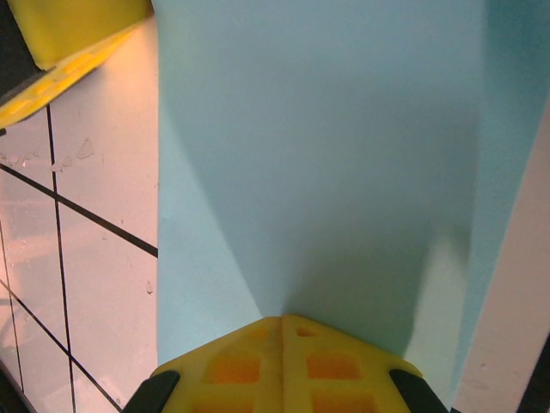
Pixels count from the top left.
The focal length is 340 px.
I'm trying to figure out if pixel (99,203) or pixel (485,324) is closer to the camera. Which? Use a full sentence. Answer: Between pixel (99,203) and pixel (485,324), the one more in the foreground is pixel (485,324).
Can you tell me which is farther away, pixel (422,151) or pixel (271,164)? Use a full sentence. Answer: Between pixel (422,151) and pixel (271,164), the object deeper in the scene is pixel (271,164).
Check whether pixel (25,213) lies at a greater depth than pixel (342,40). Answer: Yes.
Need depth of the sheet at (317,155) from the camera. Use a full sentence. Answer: The sheet at (317,155) has a depth from the camera of 0.079 m.
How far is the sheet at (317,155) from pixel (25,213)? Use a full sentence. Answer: In the real scene, the sheet at (317,155) and pixel (25,213) are separated by 0.206 m, point to point.
